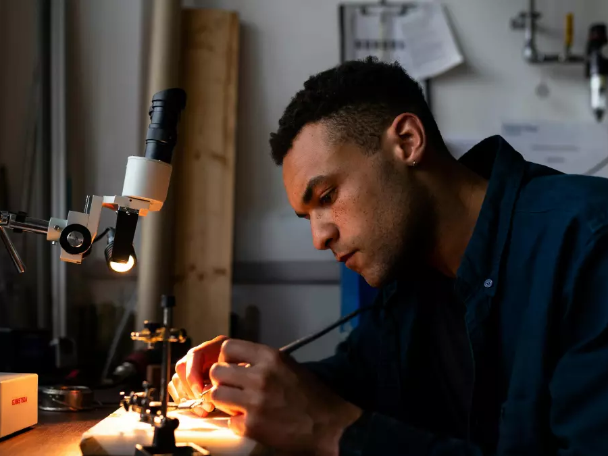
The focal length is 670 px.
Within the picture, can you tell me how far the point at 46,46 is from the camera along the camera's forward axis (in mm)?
2094

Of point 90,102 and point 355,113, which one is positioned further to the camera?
point 90,102

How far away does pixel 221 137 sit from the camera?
2.16m

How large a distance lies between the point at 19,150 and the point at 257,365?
143 centimetres

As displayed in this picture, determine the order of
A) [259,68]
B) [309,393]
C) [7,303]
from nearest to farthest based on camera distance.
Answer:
1. [309,393]
2. [7,303]
3. [259,68]

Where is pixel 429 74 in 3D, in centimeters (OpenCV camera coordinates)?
(42, -52, 226)

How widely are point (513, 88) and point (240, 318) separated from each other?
121 centimetres

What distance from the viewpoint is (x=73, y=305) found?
2.07 m

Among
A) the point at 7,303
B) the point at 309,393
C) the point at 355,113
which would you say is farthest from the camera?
the point at 7,303

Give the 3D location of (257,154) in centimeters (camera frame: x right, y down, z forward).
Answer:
(-16, -25, 225)

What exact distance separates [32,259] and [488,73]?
1.62 meters

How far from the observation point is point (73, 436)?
100 cm

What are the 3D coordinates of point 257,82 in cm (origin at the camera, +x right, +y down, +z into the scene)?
(-16, -50, 227)

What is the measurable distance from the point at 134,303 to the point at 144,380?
553 mm

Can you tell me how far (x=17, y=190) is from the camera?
2.05 meters

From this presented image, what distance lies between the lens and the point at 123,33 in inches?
85.0

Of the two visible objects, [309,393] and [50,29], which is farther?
[50,29]

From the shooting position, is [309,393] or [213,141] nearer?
[309,393]

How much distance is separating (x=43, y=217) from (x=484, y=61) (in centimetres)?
154

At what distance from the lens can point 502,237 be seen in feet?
3.40

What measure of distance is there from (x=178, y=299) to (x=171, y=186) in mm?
358

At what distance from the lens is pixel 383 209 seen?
1157 millimetres

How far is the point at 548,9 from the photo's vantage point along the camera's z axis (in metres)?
2.31
